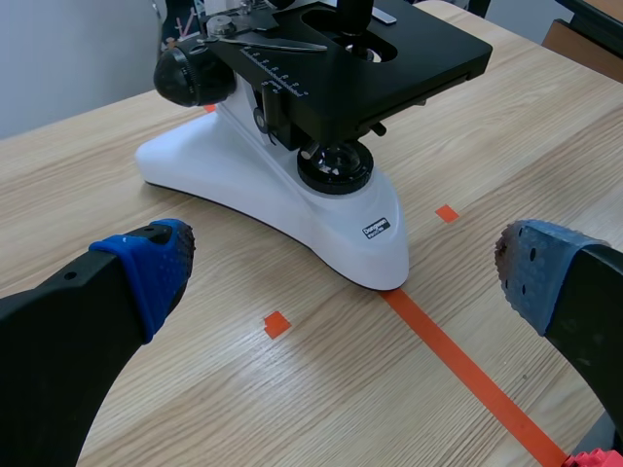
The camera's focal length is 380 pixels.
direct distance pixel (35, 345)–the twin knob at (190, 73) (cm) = 27.8
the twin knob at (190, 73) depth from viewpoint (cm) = 29.3
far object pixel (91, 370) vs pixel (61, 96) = pixel (61, 96)
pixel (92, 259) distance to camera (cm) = 8.3
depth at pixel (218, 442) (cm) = 26.2
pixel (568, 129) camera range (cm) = 49.6
